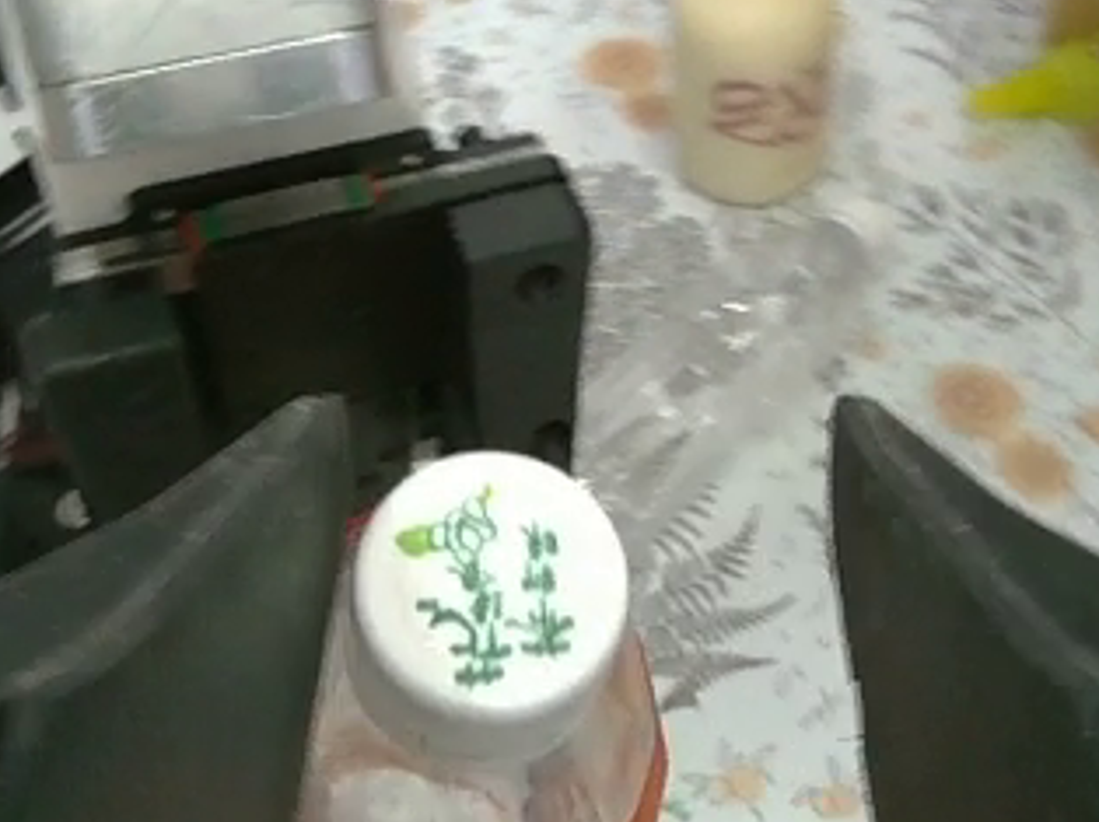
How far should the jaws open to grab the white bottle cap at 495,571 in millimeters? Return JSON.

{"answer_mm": 28}

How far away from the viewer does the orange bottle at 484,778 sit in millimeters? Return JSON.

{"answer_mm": 146}

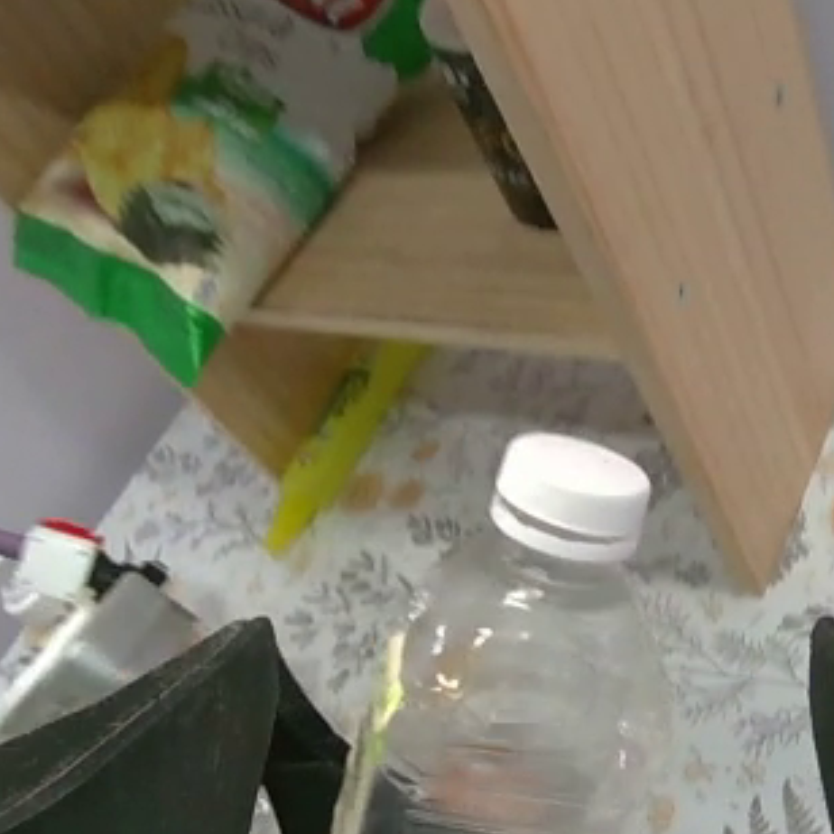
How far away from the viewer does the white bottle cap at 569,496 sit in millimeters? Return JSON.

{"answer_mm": 268}

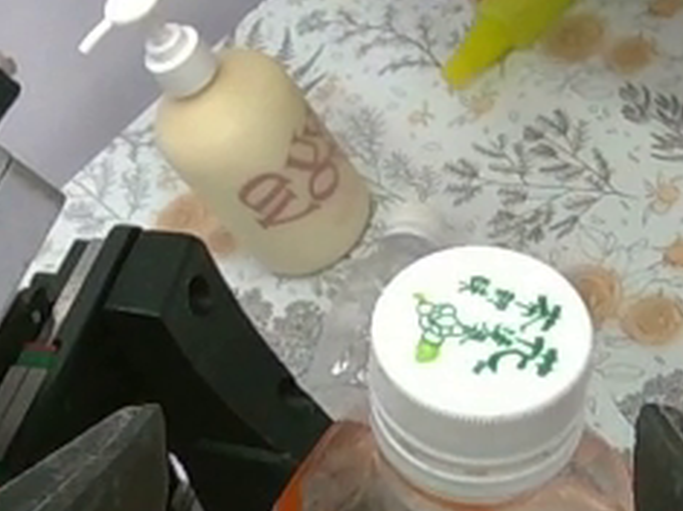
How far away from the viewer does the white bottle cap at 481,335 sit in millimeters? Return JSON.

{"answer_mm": 147}

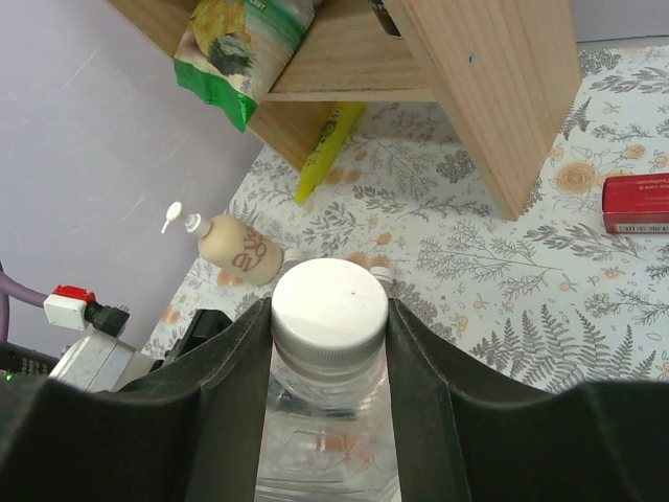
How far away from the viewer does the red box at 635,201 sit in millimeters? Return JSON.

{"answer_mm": 360}

